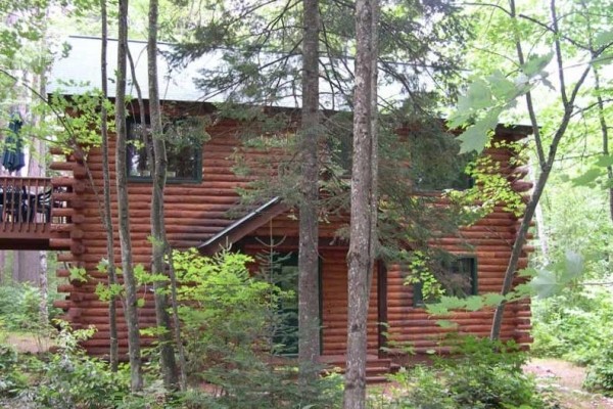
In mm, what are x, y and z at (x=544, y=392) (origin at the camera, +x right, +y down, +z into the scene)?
(4031, 3181, 9953)

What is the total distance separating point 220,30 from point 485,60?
6.92 metres

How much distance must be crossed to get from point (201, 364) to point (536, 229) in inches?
970

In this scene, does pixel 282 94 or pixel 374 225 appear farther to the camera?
pixel 282 94

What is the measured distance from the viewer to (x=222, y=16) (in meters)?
9.13

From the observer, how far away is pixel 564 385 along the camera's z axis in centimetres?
1179

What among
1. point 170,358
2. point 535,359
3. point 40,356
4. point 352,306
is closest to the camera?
point 352,306

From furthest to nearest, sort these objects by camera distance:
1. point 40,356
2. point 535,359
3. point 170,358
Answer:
point 535,359
point 40,356
point 170,358

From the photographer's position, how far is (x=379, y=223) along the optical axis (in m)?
8.62

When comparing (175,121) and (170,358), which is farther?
(175,121)

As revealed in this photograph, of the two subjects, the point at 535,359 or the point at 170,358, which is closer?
the point at 170,358

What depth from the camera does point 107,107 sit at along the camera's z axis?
849 centimetres

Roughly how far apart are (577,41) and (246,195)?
7.66 meters

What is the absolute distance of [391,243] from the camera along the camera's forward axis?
8.67 m

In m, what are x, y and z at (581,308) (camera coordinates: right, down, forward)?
(9.26, 3.49, 19.73)

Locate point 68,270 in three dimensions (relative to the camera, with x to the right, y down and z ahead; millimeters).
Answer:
(-4249, 1179, 10492)

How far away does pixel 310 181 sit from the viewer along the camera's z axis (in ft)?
26.7

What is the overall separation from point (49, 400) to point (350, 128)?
215 inches

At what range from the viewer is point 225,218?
40.7 feet

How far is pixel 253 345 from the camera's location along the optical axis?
6.77 meters

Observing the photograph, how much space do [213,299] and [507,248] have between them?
9523 mm

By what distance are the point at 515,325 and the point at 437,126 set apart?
25.3 ft

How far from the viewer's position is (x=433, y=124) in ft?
28.8
